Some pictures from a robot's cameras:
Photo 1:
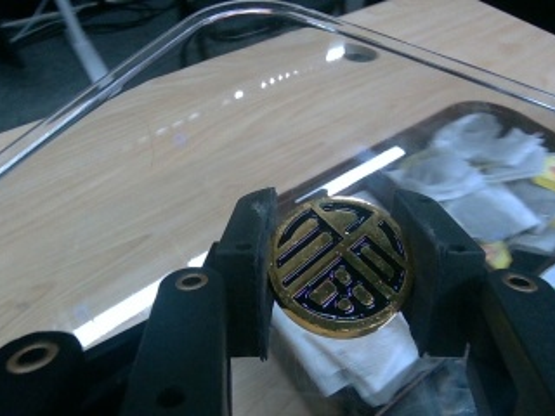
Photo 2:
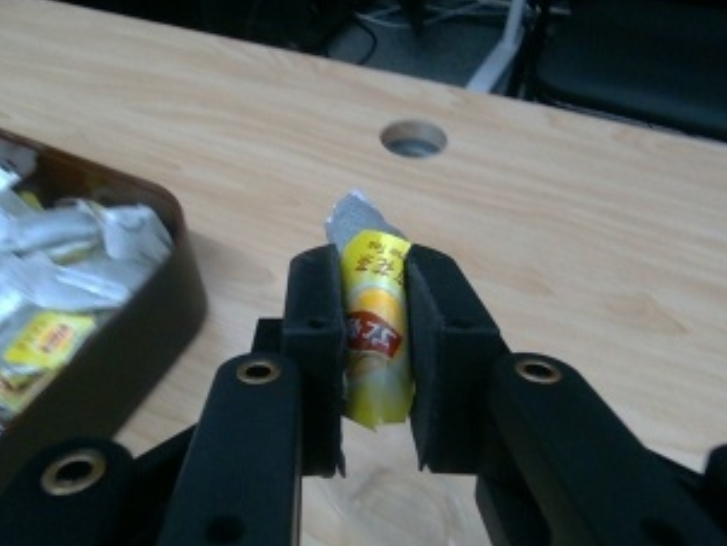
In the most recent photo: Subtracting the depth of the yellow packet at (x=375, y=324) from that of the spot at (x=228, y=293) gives 19.9 centimetres.
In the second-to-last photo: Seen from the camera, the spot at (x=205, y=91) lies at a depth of 41.5 centimetres.
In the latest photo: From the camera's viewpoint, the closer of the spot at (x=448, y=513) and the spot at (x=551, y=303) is the spot at (x=448, y=513).
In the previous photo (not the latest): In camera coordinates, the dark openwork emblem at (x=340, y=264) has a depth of 8.6 centimetres.
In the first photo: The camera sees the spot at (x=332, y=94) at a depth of 40.6 centimetres.
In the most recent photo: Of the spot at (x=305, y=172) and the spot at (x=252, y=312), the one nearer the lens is the spot at (x=252, y=312).
